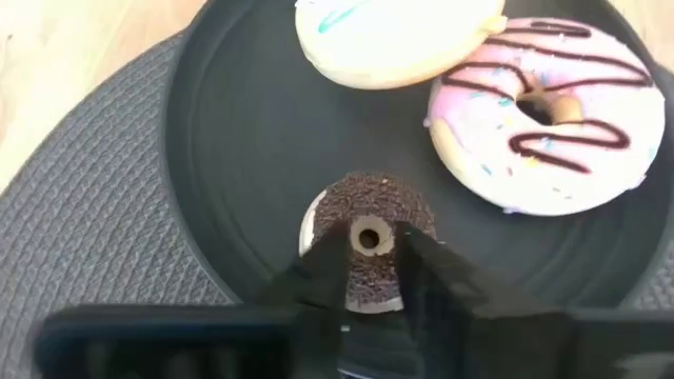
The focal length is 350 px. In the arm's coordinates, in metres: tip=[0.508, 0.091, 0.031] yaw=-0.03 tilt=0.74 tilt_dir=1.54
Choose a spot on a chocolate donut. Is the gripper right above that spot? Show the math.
Chocolate donut: pixel (369, 237)
Spot straight below the gripper: (369, 248)
Error right in the picture ~ -0.001 m
Error up in the picture ~ 0.003 m
Picture right, in the arm's axes = (cos(yaw), sin(yaw)) = (cos(-0.03), sin(-0.03)) = (1.000, -0.030)
Picture up, in the arm's axes = (-sin(yaw), cos(yaw)) = (0.030, 1.000)
Move = error right * picture right + error up * picture up = -0.001 * (1.000, -0.030) + 0.003 * (0.030, 1.000) = (-0.001, 0.003) m
New position = tip + move = (0.508, 0.091) + (-0.001, 0.003) = (0.507, 0.094) m
Distance to move = sqrt((-0.001)**2 + 0.003**2) = 0.003 m
Lined up (within 0.02 m)? 0.003 < 0.02, so yes
